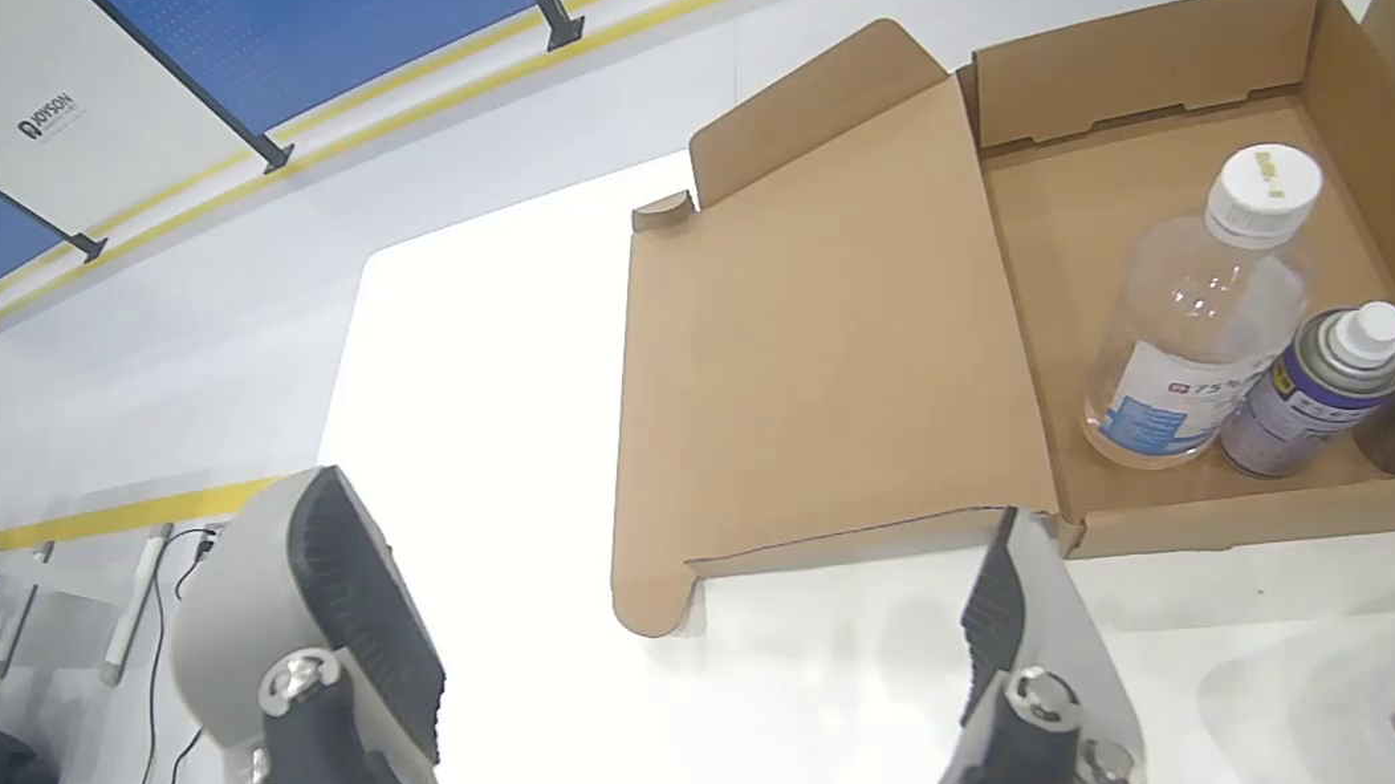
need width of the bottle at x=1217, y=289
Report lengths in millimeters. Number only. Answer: 62
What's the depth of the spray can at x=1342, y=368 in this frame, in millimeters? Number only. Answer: 237
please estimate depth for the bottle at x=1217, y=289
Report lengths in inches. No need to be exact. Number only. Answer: 9
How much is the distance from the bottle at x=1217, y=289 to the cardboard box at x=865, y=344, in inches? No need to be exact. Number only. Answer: 7
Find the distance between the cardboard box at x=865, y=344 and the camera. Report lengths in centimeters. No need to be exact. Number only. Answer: 38
